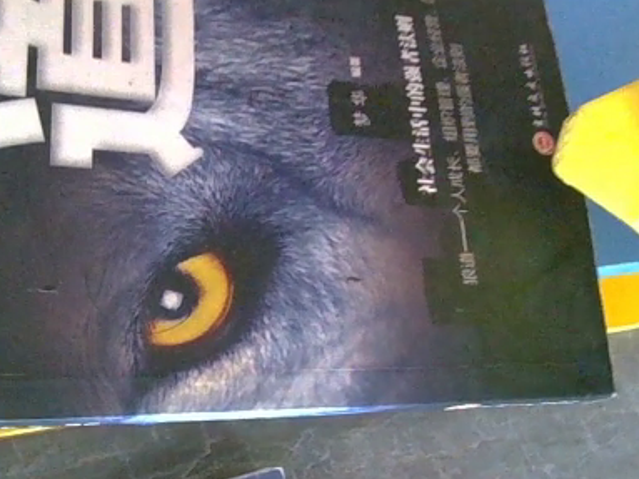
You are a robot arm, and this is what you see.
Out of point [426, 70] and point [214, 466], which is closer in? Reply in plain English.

Point [426, 70] is closest.

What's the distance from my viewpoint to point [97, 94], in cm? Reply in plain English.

It's about 13.2 cm away.

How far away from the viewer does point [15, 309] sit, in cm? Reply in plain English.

Estimated at 11.3 cm.

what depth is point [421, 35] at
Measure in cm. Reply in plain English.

Point [421, 35] sits about 16.9 cm away.

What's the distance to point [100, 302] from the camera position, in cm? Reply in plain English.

About 11.9 cm.

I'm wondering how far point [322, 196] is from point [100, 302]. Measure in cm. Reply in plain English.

Roughly 5.2 cm in a straight line.

